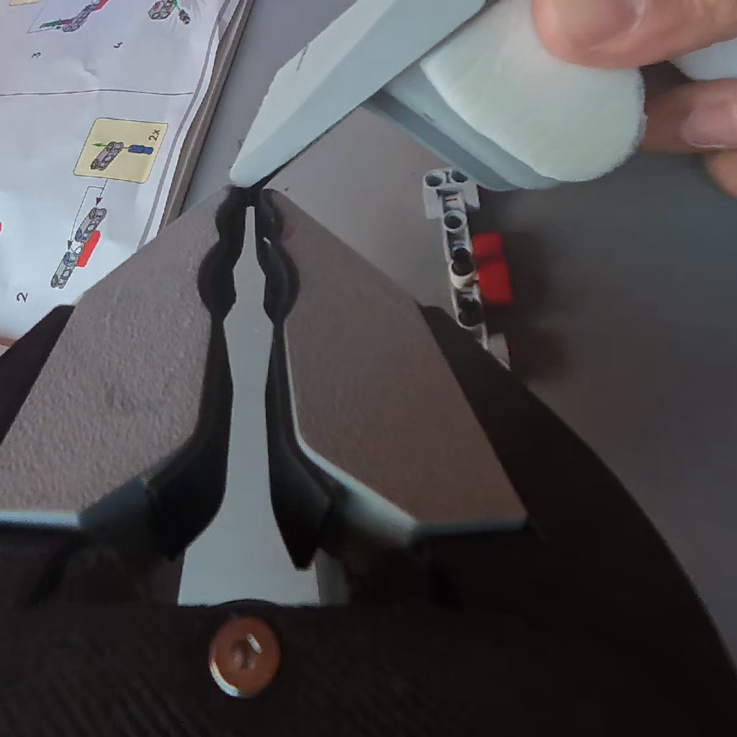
point <681, 542> distance from lens = 6 inches.
point <271, 27> distance from viewpoint = 9 inches.
point <703, 214>/point <532, 16> closer to camera = Point <532, 16>.
